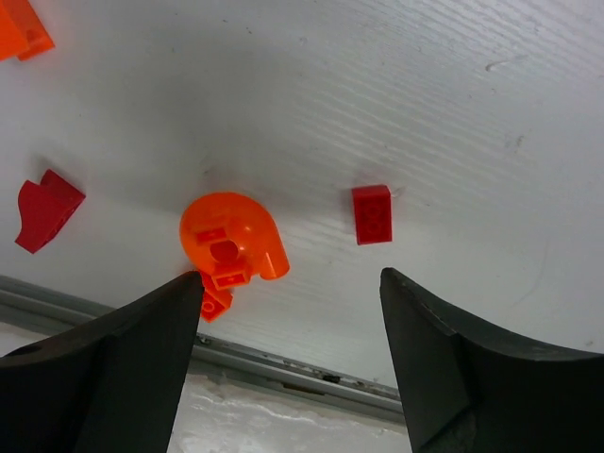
Jaw opening for the small red brick, in mm?

16 mm

What's the 3D distance the small red brick located at (372, 212) to the metal rail located at (283, 368), in mm?

124 mm

Along its longest axis, how long is the small red brick, in mm?

25 mm

